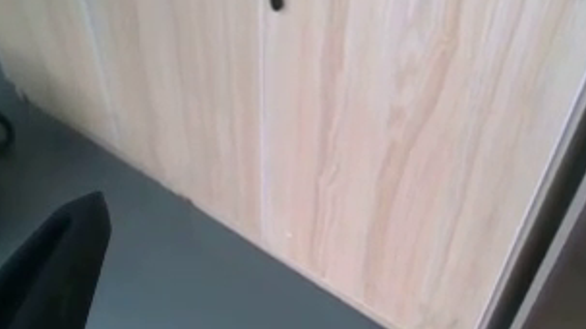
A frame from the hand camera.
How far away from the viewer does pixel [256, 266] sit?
around 1149 mm
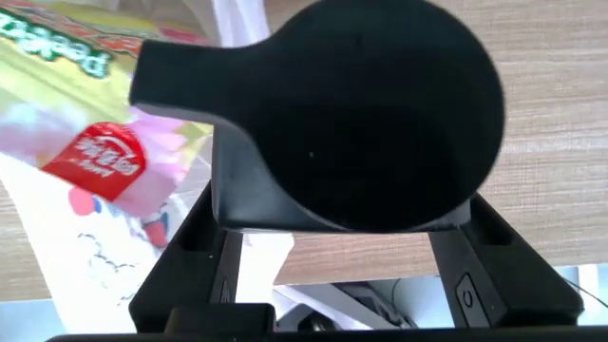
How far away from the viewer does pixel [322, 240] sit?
around 310 mm
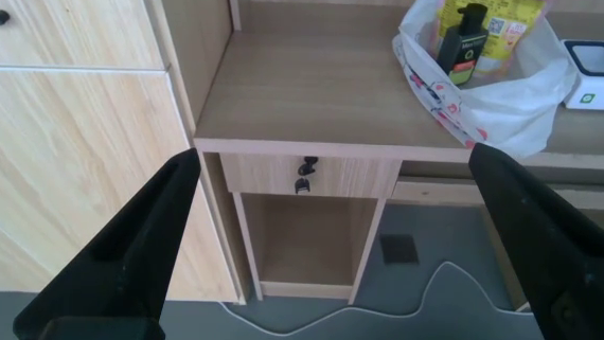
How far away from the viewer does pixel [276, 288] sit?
around 911 mm
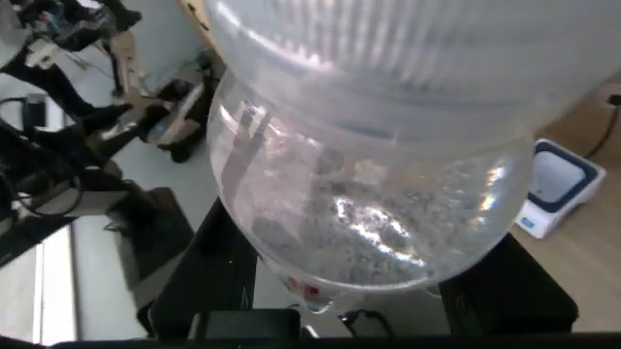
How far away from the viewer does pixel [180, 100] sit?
around 1857 mm
